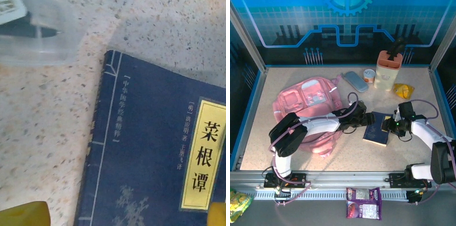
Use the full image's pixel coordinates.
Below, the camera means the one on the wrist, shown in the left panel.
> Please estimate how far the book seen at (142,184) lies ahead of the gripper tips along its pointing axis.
About 6.2 centimeters.
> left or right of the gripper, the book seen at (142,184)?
Right.
